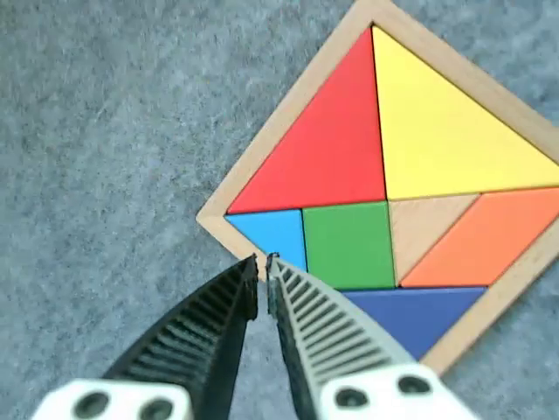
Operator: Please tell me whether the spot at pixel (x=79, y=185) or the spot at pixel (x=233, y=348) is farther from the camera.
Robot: the spot at pixel (x=79, y=185)
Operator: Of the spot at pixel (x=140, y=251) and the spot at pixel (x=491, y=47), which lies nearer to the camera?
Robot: the spot at pixel (x=491, y=47)
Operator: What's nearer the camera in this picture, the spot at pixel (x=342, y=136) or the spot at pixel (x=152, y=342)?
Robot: the spot at pixel (x=152, y=342)
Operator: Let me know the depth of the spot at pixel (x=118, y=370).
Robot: 80 mm
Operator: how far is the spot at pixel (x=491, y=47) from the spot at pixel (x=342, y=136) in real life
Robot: 68 mm
